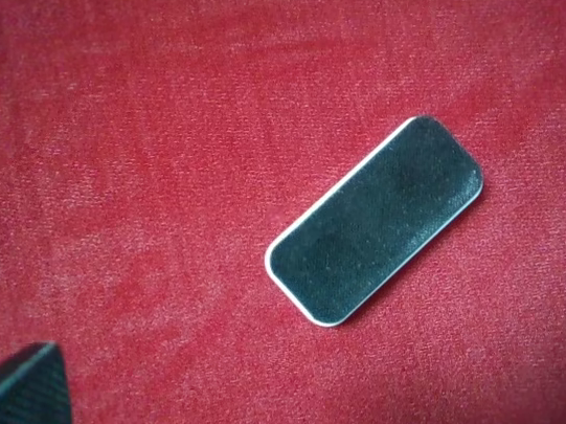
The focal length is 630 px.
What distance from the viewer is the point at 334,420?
36.6cm

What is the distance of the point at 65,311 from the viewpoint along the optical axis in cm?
36.8

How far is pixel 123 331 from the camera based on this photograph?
0.37 meters

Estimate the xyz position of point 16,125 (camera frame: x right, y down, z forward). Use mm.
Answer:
(-153, -50, 375)

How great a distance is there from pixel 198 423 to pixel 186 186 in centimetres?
13.6

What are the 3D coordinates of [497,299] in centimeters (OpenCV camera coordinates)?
(12.7, 5.2, 37.2)

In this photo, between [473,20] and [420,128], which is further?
[473,20]

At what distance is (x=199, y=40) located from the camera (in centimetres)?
38.0

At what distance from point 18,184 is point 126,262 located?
7.6 centimetres

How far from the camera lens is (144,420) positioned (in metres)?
0.36

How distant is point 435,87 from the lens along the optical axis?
14.96 inches

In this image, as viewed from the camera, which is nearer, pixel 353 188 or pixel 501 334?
pixel 353 188

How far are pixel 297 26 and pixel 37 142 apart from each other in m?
0.17

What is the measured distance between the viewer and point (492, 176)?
1.236 feet

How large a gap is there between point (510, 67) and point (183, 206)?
0.21 meters

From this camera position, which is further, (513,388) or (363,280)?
(513,388)

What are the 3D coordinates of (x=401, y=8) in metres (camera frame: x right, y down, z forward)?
(0.071, -0.121, 0.382)

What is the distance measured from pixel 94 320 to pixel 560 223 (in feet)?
0.91

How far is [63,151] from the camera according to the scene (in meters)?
0.38

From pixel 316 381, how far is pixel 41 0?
0.896ft

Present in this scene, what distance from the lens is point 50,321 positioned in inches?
14.49
